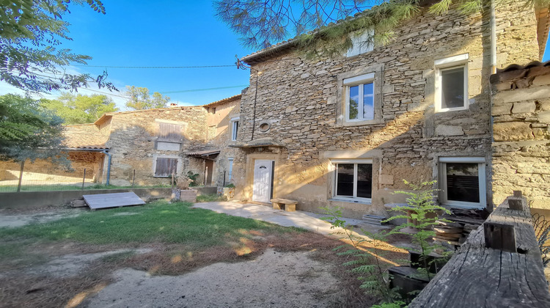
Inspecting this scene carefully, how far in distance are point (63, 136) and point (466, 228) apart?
1239cm

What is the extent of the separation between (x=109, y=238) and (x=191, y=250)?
69.2 inches

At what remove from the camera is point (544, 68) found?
112 inches

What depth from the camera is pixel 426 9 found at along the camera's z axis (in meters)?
6.32

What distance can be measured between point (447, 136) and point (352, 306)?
5.13 m

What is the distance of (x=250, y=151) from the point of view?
387 inches

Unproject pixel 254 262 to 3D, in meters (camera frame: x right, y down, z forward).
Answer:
(-0.30, 1.60, 3.51)

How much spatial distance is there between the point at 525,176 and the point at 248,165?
8.08 m

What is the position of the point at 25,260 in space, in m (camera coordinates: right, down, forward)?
(-3.49, 1.49, 3.31)

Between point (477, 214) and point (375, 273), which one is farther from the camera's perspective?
point (477, 214)

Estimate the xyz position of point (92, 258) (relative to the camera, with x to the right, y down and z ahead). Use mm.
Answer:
(-2666, 1523, 3457)

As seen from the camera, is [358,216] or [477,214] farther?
[358,216]

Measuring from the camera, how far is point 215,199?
10531 millimetres

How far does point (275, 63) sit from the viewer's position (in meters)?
9.55

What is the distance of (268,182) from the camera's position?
9484 millimetres

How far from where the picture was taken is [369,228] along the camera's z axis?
5.83m

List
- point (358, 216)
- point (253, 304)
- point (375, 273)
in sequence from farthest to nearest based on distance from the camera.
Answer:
point (358, 216)
point (375, 273)
point (253, 304)

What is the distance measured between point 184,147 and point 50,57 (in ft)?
44.9

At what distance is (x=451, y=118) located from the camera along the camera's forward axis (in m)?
5.70

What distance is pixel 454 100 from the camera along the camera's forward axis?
5.90 m

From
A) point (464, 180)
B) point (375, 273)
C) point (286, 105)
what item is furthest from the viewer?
point (286, 105)

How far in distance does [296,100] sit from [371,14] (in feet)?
16.5

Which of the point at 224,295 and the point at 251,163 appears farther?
the point at 251,163
